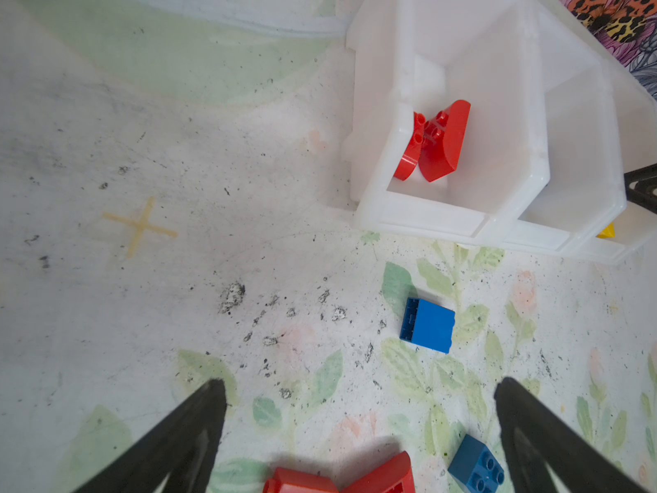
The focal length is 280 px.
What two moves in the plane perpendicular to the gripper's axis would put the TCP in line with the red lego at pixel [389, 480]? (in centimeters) right 1.7 cm and down 11.7 cm
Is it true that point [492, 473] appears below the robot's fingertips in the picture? yes
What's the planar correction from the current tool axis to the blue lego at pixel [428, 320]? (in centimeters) right 4.8 cm and down 5.6 cm
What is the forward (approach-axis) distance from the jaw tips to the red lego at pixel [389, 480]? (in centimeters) 3.0 cm
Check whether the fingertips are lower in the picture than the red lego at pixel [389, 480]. no
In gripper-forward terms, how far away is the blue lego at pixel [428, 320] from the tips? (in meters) 0.097 m
